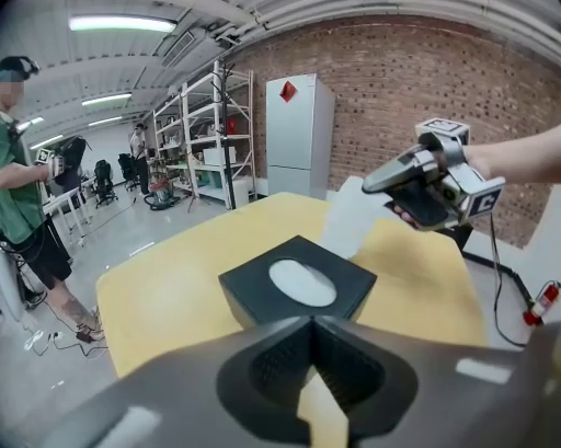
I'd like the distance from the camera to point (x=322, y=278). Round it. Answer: 14 cm.
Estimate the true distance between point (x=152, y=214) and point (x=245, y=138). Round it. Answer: 191 cm.
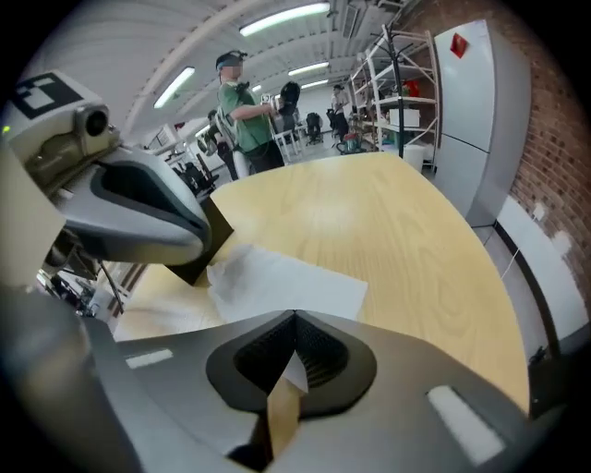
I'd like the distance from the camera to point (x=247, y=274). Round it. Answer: 15 cm.
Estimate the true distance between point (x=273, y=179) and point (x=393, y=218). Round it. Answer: 30 cm.
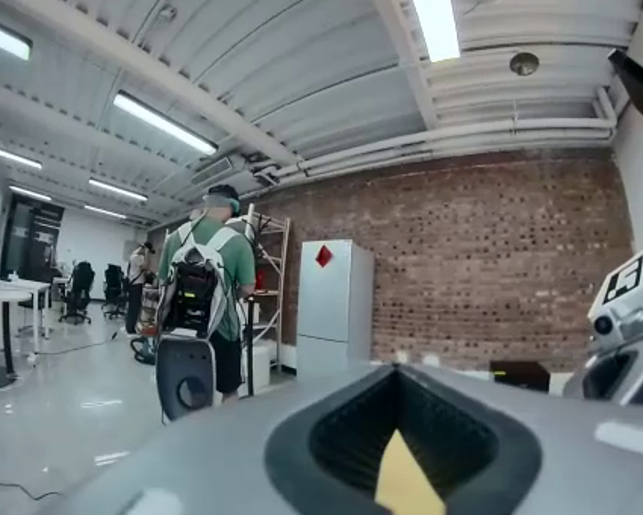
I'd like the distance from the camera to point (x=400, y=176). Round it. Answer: 228 cm.
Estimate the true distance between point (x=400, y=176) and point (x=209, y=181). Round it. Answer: 281 cm.
